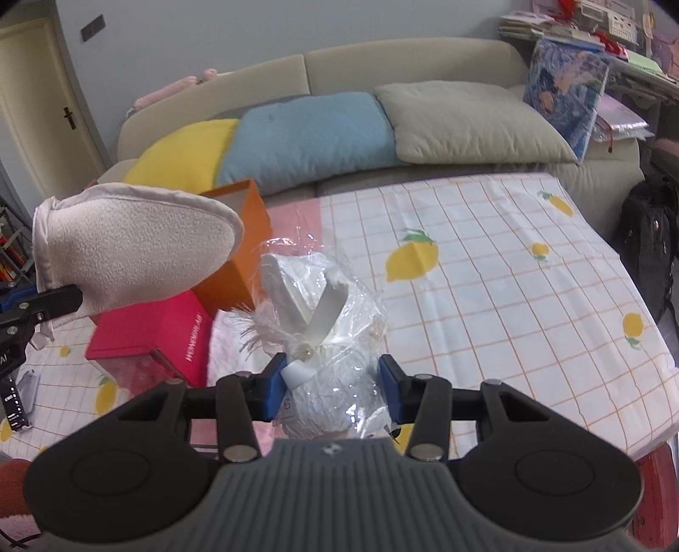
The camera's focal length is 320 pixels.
The lemon-print bed located at (488, 271) appears at a camera distance of 40 cm.
The spot at (331, 115) appears at a camera distance of 66 cm.
The spot at (461, 410) appears at a camera distance of 9 cm.
The spot at (104, 118) appears at a camera distance of 120 cm.
The spot at (268, 117) appears at a camera distance of 73 cm.
The spot at (599, 374) appears at a camera distance of 26 cm.
Depth comparison of the spot at (142, 418) and the spot at (517, 330): the farther is the spot at (517, 330).
